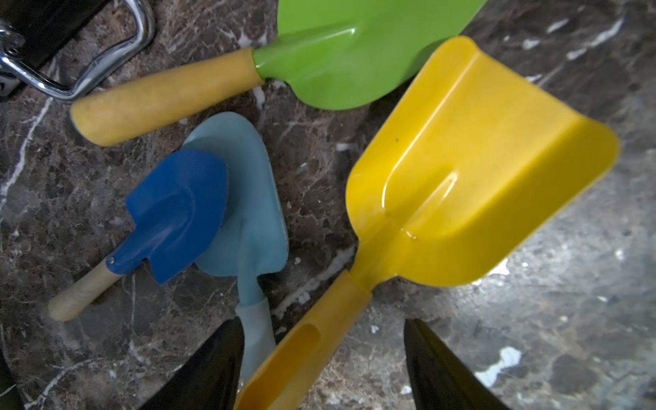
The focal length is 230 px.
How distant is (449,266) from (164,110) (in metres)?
0.156

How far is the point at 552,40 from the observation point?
89mm

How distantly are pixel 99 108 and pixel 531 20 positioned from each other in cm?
19.9

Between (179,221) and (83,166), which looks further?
(83,166)

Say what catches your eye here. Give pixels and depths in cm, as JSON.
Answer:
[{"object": "yellow shovel", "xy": [462, 177], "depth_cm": 10.0}, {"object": "light-blue shovel", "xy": [248, 198], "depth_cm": 12.2}]

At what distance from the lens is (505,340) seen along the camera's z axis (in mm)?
105

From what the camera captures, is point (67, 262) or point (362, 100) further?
point (67, 262)

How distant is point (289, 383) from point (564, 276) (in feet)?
0.400

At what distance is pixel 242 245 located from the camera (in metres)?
0.128

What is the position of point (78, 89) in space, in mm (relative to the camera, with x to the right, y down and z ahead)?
(-174, -73, 163)

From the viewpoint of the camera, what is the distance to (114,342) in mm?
195

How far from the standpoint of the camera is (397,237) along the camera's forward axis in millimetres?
109

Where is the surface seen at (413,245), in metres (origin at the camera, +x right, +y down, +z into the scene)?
(0.043, 0.021, 0.109)

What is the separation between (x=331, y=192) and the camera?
4.80 inches

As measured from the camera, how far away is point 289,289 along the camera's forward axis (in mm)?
136

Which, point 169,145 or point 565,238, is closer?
point 565,238

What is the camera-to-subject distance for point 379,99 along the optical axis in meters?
0.110

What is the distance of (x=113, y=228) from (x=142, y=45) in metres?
0.127
